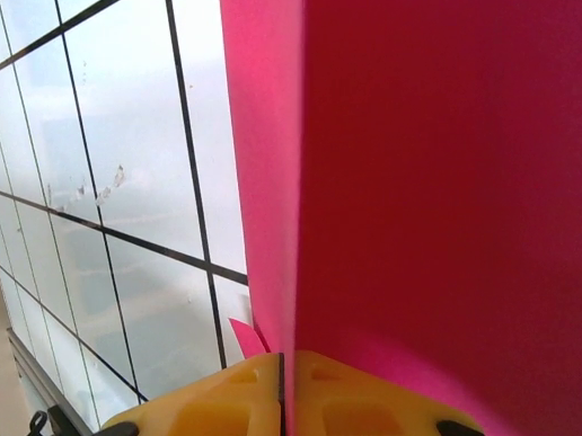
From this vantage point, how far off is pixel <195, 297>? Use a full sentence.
The distance between the camera and pixel <195, 297> comes out to 17.5 cm.
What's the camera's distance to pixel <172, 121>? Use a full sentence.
The z-distance from the camera to pixel <172, 121> is 15.4 cm.
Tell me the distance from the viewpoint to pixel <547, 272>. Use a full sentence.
Pixel <547, 272> appears at a camera distance of 7.6 cm.
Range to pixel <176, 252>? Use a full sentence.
The camera sees pixel <176, 252> at a depth of 17.8 cm.
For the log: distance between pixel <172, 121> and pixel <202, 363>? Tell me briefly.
Straight-line distance, pixel <172, 121> to pixel <202, 363>: 10.0 cm.
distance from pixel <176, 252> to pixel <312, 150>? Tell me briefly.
Straight-line distance, pixel <176, 252> to pixel <312, 150>: 10.3 cm.
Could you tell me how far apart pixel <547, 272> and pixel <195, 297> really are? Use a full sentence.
The Euclidean distance from pixel <547, 272> to pixel <195, 297> measures 13.0 cm.
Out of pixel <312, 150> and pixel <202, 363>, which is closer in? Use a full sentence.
From the camera's viewpoint, the closer of pixel <312, 150> and pixel <202, 363> is pixel <312, 150>.
